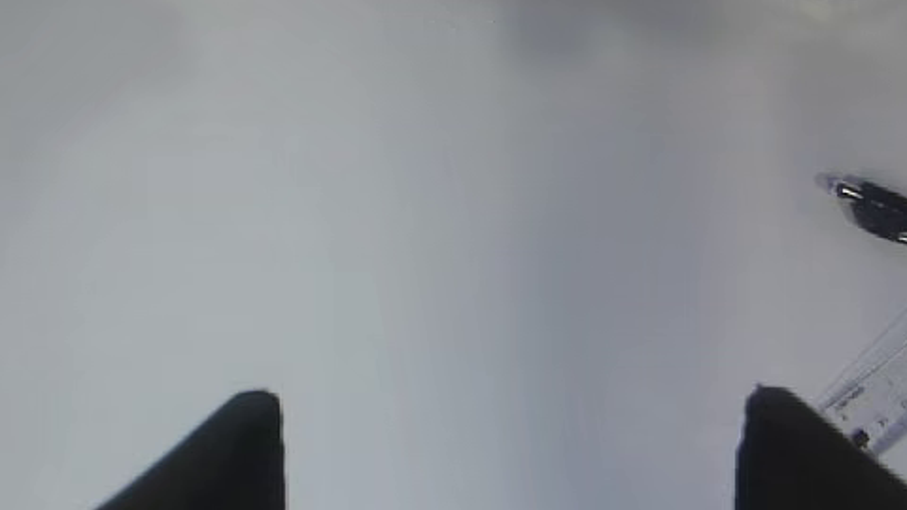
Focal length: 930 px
Prompt: How far should the end effector advance along its axis to be level with the black pen seen at (x=887, y=214) (mm)? Leave out the unit.
Response: 203

Prompt: How much do the fingers need to go left or right to get in line with the black pen seen at (x=887, y=214) (mm)?
Response: right: 133

